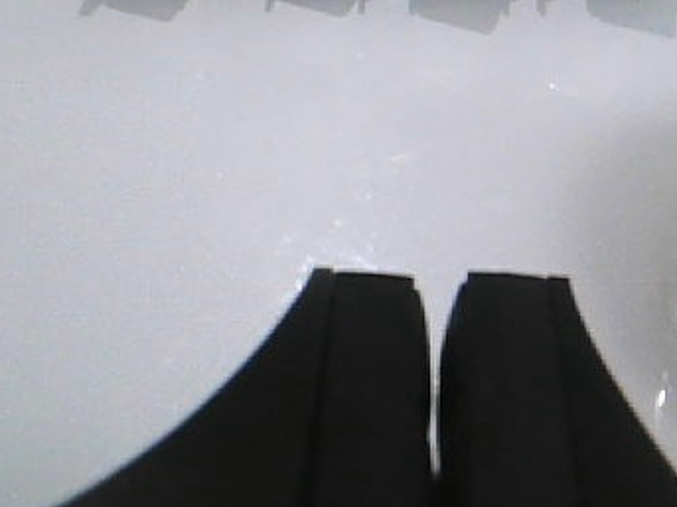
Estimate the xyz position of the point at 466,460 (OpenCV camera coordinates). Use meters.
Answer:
(0.011, 0.018, 0.086)

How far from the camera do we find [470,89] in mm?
577

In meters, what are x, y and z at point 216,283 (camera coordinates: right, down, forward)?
(-0.061, 0.014, 0.501)

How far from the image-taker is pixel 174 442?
3.34 inches

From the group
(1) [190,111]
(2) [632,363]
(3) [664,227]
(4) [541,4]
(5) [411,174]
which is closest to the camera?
(2) [632,363]

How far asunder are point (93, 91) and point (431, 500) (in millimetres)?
546

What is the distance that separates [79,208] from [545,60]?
0.943 ft

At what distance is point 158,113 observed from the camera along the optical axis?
578 millimetres

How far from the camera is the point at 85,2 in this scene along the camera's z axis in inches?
25.36

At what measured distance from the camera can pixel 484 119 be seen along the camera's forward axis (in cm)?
56.0

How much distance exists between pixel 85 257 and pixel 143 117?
101mm

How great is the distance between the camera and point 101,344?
0.48 metres

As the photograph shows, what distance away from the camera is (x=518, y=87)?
0.57 meters

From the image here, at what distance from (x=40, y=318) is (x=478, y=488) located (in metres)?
0.44

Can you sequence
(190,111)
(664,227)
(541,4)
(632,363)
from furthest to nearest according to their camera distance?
(541,4), (190,111), (664,227), (632,363)

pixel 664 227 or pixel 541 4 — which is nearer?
pixel 664 227

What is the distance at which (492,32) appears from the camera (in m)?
0.61

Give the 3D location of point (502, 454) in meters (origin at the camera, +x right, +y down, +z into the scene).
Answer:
(0.014, 0.017, 0.086)

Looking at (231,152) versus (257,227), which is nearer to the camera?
(257,227)

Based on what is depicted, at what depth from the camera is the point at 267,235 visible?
0.52m

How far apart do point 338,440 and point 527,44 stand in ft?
1.79

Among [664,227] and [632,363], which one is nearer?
[632,363]

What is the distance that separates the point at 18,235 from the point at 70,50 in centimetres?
14.6
